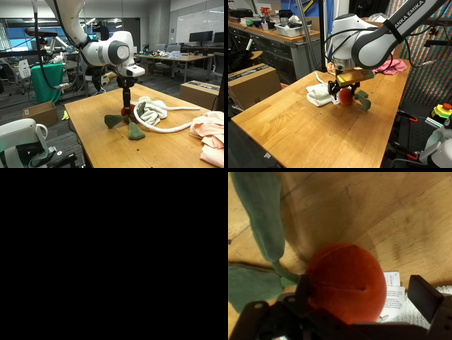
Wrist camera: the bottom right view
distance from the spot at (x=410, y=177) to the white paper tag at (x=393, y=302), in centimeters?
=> 13.2 cm
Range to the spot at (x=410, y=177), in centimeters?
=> 17.5 cm
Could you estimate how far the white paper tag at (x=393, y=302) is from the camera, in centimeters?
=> 21.7 cm
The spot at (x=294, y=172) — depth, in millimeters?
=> 169 mm
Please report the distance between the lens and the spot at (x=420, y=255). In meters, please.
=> 0.204 m
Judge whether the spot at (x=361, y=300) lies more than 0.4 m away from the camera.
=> no
